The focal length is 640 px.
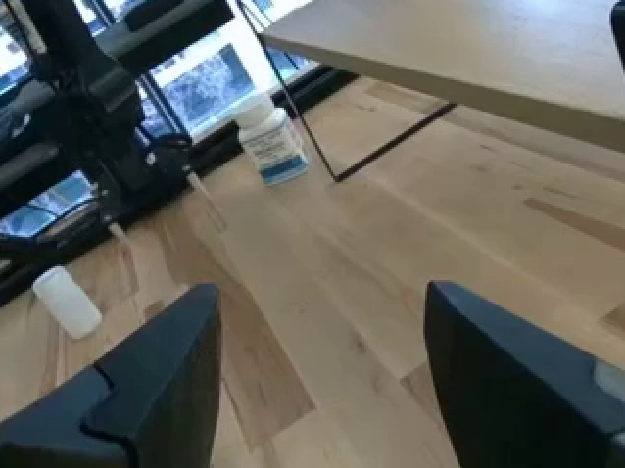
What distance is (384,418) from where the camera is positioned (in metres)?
0.318

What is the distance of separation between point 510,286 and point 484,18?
151mm

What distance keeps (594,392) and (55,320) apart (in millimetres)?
583

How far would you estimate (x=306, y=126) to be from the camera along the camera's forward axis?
66.6 cm

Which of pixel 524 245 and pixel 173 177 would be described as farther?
pixel 173 177

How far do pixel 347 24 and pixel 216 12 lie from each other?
2.668 ft

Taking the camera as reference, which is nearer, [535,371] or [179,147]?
[535,371]

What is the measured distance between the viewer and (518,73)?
21.0 centimetres

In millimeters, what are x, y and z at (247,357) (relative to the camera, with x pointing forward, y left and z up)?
(404, 41, -77)

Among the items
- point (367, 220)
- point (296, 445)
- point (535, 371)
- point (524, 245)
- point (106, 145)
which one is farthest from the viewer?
point (106, 145)

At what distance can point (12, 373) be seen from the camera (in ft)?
1.762

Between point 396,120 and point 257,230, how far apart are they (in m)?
0.165

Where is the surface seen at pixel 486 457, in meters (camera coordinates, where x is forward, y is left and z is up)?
(0.087, -0.023, -0.029)

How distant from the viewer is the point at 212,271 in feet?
1.685

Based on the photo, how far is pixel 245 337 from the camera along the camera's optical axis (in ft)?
1.380

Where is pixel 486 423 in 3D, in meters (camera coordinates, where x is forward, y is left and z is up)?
(0.086, -0.023, -0.025)

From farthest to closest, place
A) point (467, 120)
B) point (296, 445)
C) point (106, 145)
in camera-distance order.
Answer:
1. point (106, 145)
2. point (467, 120)
3. point (296, 445)

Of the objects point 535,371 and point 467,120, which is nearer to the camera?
point 535,371

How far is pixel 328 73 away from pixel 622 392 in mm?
716

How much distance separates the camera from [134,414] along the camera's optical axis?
0.205 feet

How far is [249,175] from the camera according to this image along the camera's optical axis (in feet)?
2.114

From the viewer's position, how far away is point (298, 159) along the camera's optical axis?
1.987 feet

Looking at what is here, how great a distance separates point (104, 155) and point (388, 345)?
0.473 metres
